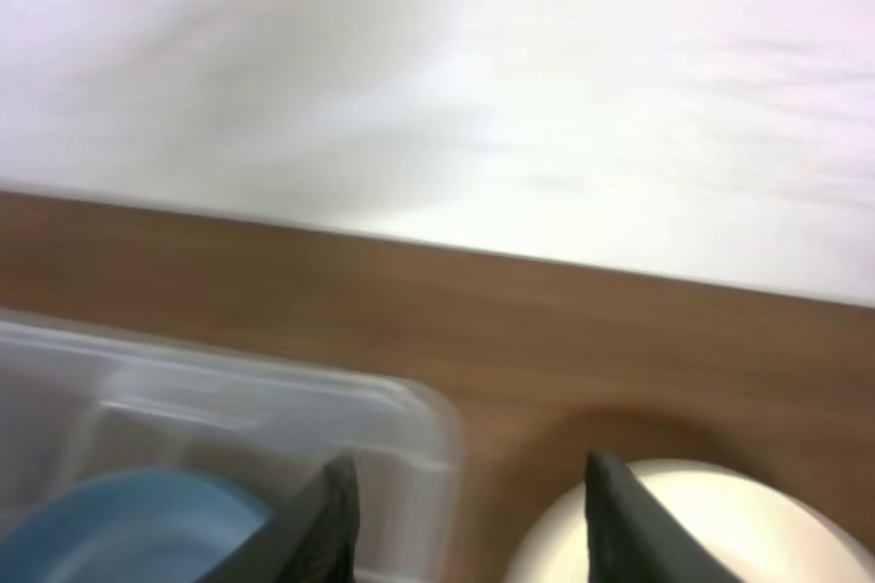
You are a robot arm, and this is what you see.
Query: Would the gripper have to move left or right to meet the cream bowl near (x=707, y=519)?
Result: right
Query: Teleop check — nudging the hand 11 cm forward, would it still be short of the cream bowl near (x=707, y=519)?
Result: yes
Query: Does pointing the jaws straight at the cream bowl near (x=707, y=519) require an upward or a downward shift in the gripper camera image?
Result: down
